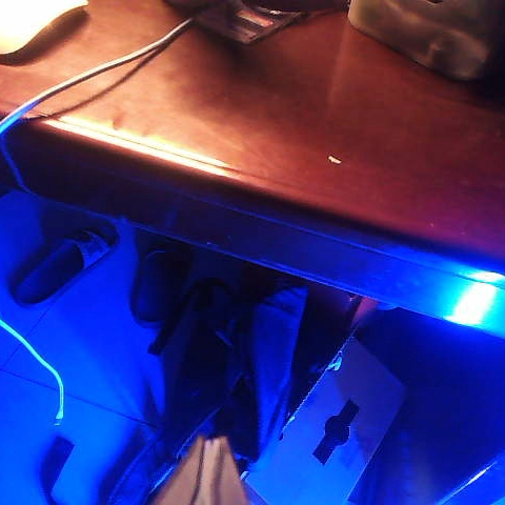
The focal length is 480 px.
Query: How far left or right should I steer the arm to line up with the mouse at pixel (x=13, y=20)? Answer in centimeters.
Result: Something like 17.8 centimeters to the left.
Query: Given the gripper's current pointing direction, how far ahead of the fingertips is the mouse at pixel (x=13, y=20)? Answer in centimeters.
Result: 33.3 centimeters.
